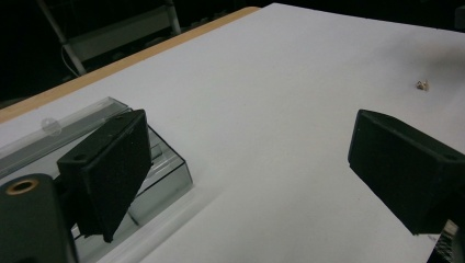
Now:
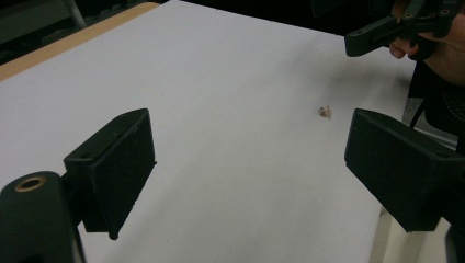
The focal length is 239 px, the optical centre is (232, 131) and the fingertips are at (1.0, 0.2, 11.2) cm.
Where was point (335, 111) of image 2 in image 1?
[433, 86]
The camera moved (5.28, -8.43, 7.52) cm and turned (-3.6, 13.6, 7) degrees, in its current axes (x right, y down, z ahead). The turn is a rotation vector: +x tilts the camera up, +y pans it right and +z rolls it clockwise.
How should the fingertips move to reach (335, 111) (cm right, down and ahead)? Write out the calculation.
Same point in image 1: (433, 86)
Lens distortion: small
Corrected for the turn = (433, 86) rotated by (3.6, -13.6, -7) degrees = (347, 60)
Shift in y = 60 - 111 = -51 px
Pixels from centre = 60 - 131 = -71 px
Depth = (focal length × move down - pixels from centre × move ahead) / shift = (239 × (-8.43) - (-71) × 7.52) / (-51) = (-2014.77 - (-533.92)) / (-51) = -1480.85 / (-51) = 29.0 cm
Right of the camera = (x - centre x) × depth / focal length = (335 - 232) × 29.0 / 239 = 12.5 cm
Down from the camera = (y - centre y) × depth / focal length = (111 - 131) × 29.0 / 239 = -2.4 cm
From the fingertips = (right, down, depth) - fingertips = (12.5, -2.4, 29.0) - (1.0, 0.2, 11.2) = (11.5, -2.6, 17.8) cm
Is that point where the fingertips would close? no
